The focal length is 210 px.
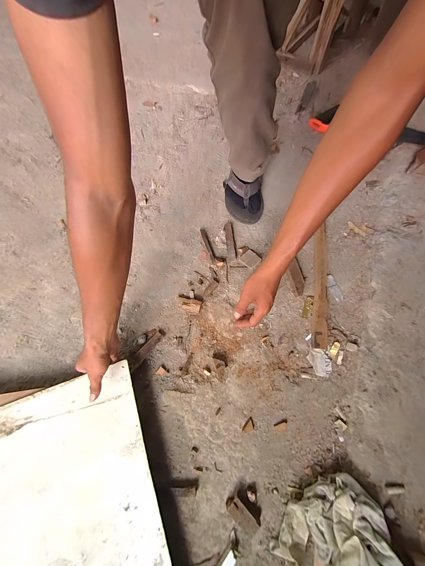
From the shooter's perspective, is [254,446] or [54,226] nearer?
[254,446]

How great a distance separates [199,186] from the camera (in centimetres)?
67.5

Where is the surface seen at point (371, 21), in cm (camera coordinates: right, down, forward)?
(65.4, -107.5, 85.5)

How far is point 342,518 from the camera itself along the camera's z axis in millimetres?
374

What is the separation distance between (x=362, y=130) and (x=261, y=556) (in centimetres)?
70.9

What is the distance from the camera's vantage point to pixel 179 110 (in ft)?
2.625

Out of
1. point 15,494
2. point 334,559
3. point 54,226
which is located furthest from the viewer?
point 54,226

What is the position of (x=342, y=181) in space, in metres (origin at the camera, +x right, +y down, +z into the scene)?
(0.168, -0.131, 0.270)

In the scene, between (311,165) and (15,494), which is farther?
(15,494)

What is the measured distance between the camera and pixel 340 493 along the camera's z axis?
0.384 meters

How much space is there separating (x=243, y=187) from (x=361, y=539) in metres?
0.757

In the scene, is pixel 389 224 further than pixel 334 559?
Yes

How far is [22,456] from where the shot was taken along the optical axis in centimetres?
42.2

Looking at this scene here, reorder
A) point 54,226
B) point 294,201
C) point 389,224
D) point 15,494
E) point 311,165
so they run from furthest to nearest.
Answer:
point 54,226 → point 389,224 → point 15,494 → point 294,201 → point 311,165

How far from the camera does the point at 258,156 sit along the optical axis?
50.9cm

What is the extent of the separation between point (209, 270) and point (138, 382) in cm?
32.9

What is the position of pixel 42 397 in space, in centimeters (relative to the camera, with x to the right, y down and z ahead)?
(-36.9, 24.8, 45.1)

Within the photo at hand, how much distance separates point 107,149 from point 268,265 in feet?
0.902

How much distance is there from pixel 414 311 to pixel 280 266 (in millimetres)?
387

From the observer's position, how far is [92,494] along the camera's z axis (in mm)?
393

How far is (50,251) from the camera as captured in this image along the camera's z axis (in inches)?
24.17

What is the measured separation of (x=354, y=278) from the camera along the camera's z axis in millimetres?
550

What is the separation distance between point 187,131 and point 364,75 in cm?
68.2
